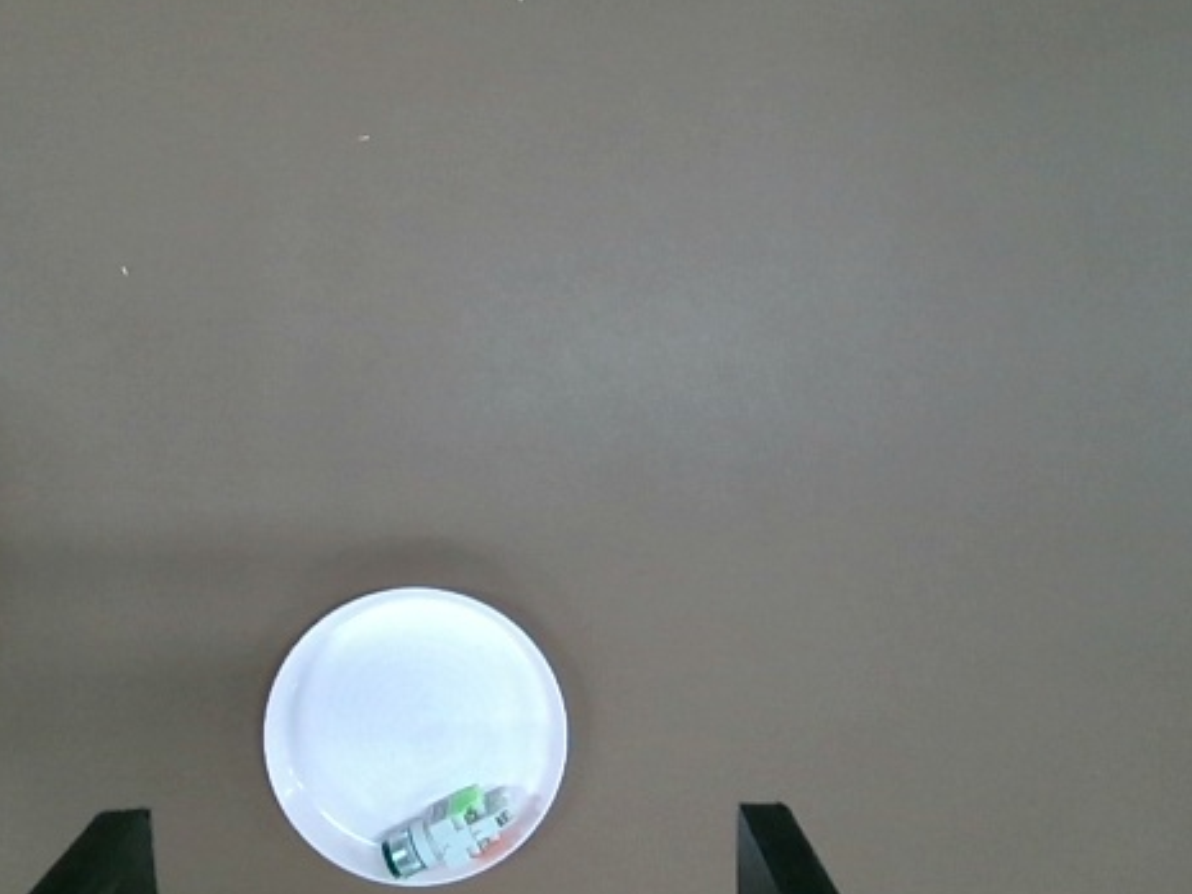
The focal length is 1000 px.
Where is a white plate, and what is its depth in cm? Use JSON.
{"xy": [416, 708], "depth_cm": 61.7}
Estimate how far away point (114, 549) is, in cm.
61.1
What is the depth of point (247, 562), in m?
0.614
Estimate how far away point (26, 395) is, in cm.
60.6
